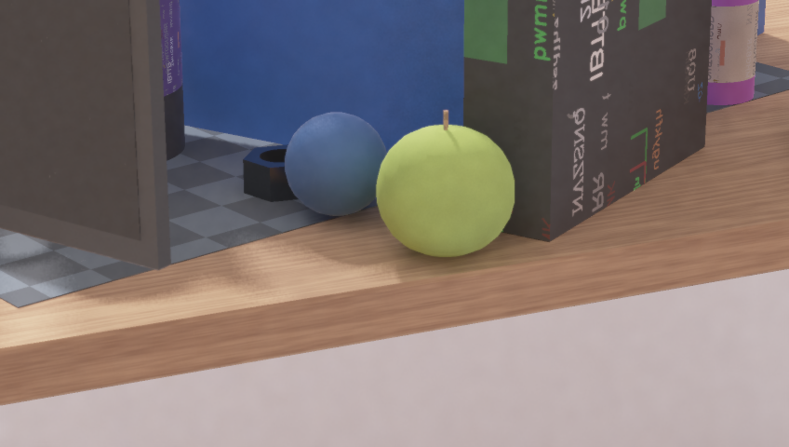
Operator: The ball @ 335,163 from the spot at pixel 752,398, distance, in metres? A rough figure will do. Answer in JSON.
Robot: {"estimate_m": 1.20}
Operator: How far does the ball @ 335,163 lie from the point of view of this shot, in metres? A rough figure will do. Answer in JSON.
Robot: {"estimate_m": 1.13}
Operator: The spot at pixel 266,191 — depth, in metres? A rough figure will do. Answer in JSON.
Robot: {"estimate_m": 1.19}
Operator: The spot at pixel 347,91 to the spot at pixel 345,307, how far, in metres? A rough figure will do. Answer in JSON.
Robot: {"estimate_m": 0.22}
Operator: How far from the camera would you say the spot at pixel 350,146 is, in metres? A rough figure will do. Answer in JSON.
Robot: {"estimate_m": 1.14}
